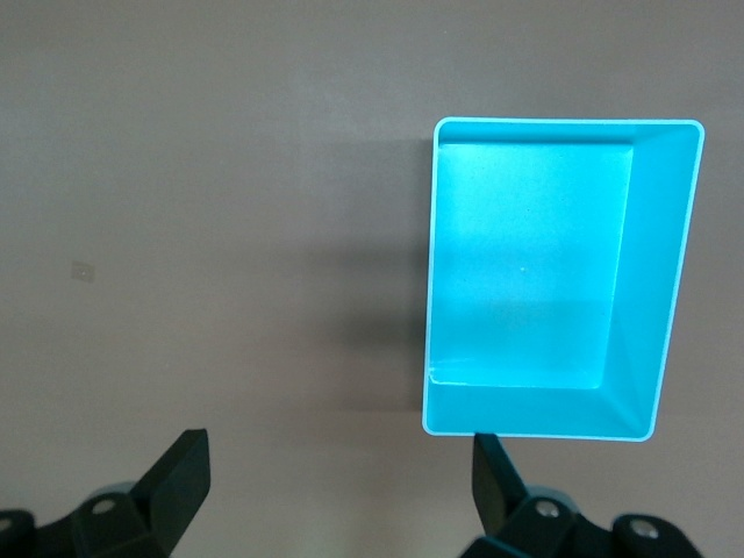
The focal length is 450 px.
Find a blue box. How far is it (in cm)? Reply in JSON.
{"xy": [562, 215], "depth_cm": 51.4}
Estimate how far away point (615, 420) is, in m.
0.49
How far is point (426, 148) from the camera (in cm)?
50.5
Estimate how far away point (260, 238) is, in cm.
53.6
